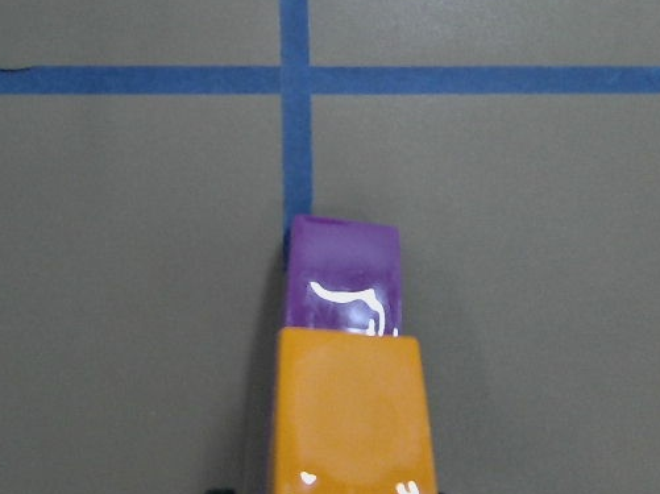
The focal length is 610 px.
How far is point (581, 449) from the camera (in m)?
0.19
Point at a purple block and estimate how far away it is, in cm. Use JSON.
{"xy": [343, 261], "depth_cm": 16.6}
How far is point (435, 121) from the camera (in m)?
0.20
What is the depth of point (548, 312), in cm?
19.3
